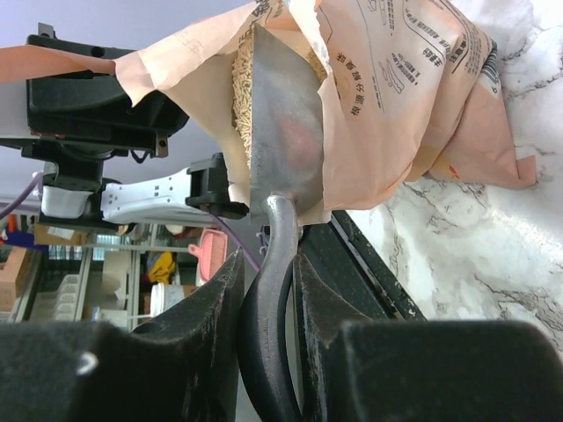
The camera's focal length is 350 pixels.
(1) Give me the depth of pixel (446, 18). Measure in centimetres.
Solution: 20.0
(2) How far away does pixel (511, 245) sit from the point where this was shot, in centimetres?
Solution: 23.7
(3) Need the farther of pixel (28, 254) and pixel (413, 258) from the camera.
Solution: pixel (28, 254)
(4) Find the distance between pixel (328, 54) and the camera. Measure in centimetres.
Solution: 15.7
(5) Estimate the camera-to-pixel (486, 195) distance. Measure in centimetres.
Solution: 25.7
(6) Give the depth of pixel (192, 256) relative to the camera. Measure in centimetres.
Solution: 268.5
